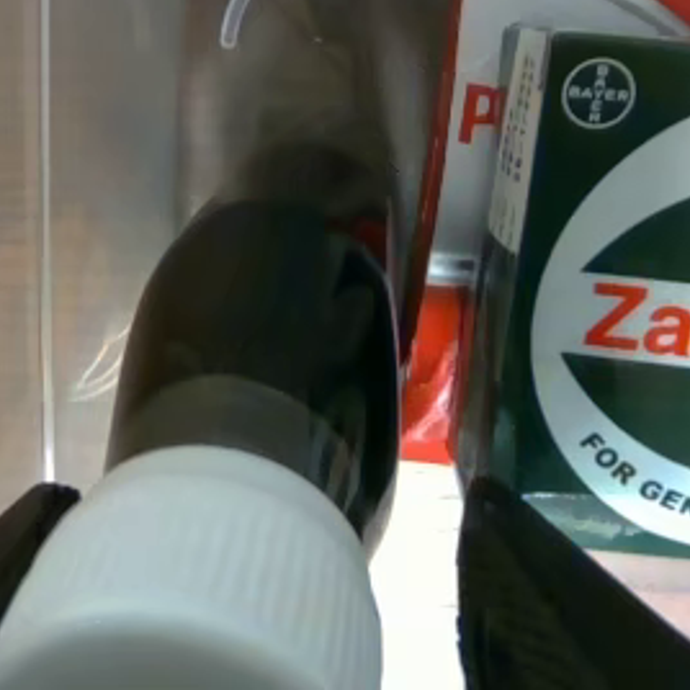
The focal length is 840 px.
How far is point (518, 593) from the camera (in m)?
0.075
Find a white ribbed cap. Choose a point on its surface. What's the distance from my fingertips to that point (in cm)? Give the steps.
Where the fingertips would meet: pixel (240, 524), depth ≈ 9.5 cm
White ribbed cap: pixel (194, 588), depth ≈ 5.9 cm
Forward = object depth - fingertip depth = 5.9 - 9.5 = -3.6 cm
Right of the fingertips ≈ -0.3 cm
Down from the fingertips ≈ -0.8 cm
Total distance = √(forward² + right² + down²) = √((-3.6)² + (-0.3)² + (-0.8)²) = 3.7 cm
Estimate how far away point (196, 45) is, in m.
0.157
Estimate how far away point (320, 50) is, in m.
0.154
